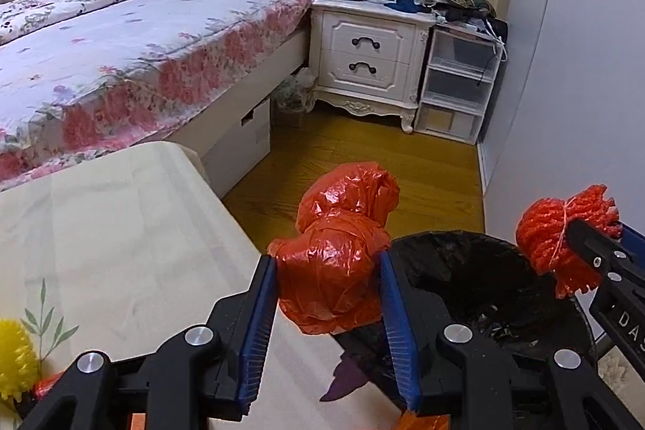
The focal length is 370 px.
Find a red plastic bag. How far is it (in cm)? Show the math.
Position in the image: (361, 188)
Edges: (301, 199), (399, 192)
Span in pixels = sqrt((399 - 301)^2 + (199 - 192)^2) = 98 px
Real span ≈ 4.3 cm
Distance = focal length * real span / span in pixels = 370 * 4.3 / 98 = 16.2 cm
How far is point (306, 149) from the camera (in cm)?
153.0
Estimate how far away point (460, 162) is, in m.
1.56
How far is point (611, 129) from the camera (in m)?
0.50
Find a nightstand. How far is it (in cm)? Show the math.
Position in the image: (368, 51)
Edges: (310, 51), (420, 74)
Span in pixels = sqrt((420 - 310)^2 + (74 - 51)^2) = 112 px
Real span ≈ 50.5 cm
Distance = focal length * real span / span in pixels = 370 * 50.5 / 112 = 166.8 cm
